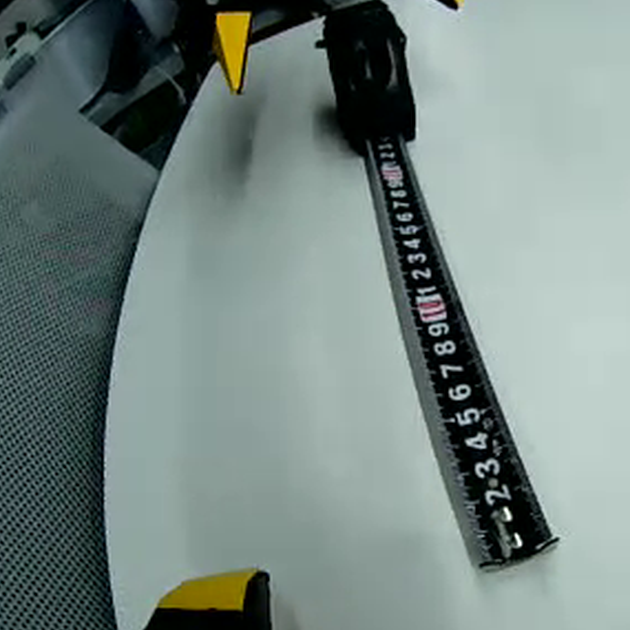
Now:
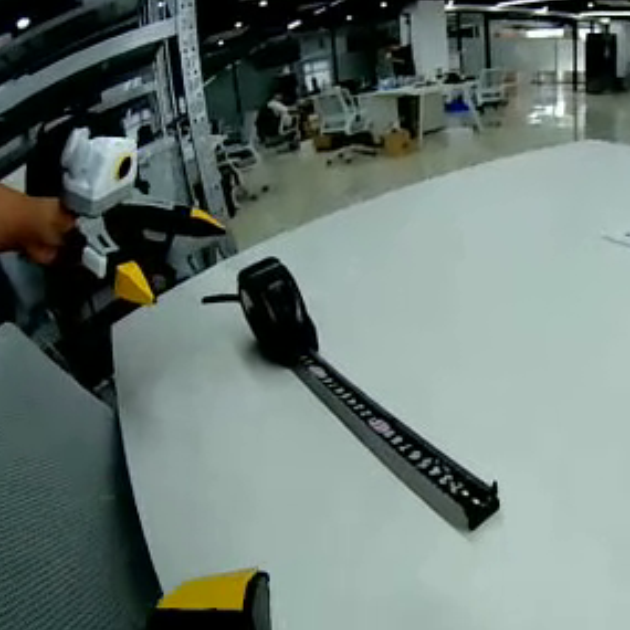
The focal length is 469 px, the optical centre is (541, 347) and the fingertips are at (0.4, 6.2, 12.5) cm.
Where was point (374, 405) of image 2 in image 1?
[439, 264]
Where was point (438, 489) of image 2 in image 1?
[460, 462]
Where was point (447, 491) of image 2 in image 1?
[468, 468]
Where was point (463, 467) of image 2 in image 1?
[509, 435]
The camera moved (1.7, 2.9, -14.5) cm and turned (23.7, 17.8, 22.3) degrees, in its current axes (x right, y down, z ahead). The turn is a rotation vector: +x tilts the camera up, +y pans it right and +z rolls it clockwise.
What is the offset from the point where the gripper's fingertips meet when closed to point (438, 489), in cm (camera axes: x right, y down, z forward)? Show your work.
Match in image 1: (460, 462)
Lens distortion: small
Corrected for the turn = (460, 462) rotated by (-23.7, -17.8, -22.3) degrees = (374, 800)
Parallax in y = 800 − 489 = 311 px
Pixels from centre = 800 − 347 = 453 px
Depth = (focal length × move down − pixels from centre × move ahead) ÷ parallax = (469 × 2.9 − 453 × (-14.5)) ÷ 311 = (1360.1 − (-6568.5)) ÷ 311 = 7928.6 ÷ 311 = 25.5 cm
Right of the camera ≈ -5.9 cm
Down from the camera ≈ 8.1 cm
From the fingertips = (right, down, depth) − fingertips = (-5.9, 8.1, 25.5) − (0.4, 6.2, 12.5) = (-6.3, 1.9, 13.0) cm
Would closing now pinch that exact spot? no
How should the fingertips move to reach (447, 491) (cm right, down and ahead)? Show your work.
Match in image 1: (468, 468)
Lens distortion: small
Corrected for the turn = (468, 468) rotated by (-23.7, -17.8, -22.3) degrees = (387, 803)
Parallax in y = 803 − 491 = 312 px
Pixels from centre = 803 − 347 = 456 px
Depth = (focal length × move down − pixels from centre × move ahead) ÷ parallax = (469 × 2.9 − 456 × (-14.5)) ÷ 312 = (1360.1 − (-6612)) ÷ 312 = 7972.1 ÷ 312 = 25.6 cm
Right of the camera ≈ -5.4 cm
Down from the camera ≈ 8.2 cm
From the fingertips = (right, down, depth) − fingertips = (-5.4, 8.2, 25.6) − (0.4, 6.2, 12.5) = (-5.8, 2.0, 13.1) cm
Would closing now pinch that exact spot? no
